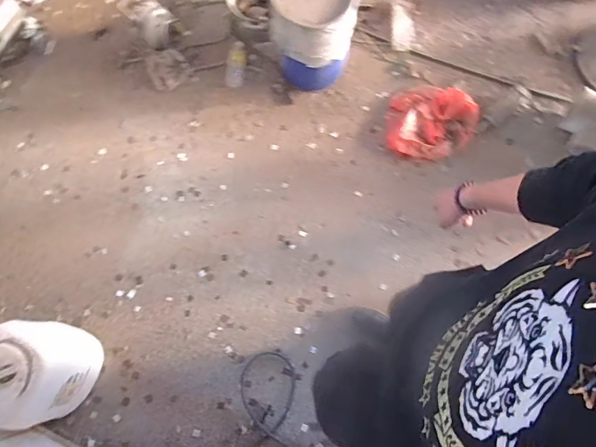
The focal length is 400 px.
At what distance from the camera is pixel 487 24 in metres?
1.856

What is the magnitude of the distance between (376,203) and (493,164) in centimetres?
51.7

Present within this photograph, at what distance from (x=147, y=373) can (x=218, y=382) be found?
0.865 ft

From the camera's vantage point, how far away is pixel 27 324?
128.3cm

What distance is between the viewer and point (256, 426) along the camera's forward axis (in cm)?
138.9

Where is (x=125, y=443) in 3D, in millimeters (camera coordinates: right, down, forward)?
(-592, 757, 1378)

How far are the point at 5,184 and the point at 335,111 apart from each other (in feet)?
4.590

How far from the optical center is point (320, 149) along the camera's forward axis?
1687 mm

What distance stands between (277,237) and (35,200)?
996mm

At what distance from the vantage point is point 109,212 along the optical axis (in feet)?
5.230

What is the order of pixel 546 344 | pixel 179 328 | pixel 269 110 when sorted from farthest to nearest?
1. pixel 269 110
2. pixel 179 328
3. pixel 546 344

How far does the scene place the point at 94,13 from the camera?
1.839 metres

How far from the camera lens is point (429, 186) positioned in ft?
5.375

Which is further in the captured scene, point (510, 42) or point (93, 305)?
point (510, 42)

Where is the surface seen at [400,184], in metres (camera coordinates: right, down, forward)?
(0.434, -0.166, 1.652)

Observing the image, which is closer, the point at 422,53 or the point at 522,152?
the point at 522,152

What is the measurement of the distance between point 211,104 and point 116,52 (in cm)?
48.7

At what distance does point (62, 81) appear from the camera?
177.5cm

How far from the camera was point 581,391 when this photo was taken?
0.220 m

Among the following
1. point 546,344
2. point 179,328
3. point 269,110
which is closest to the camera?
point 546,344

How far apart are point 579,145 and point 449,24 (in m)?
0.818

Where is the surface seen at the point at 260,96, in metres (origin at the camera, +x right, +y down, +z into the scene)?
(-0.166, -0.562, 1.751)

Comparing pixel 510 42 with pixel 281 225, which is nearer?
pixel 281 225
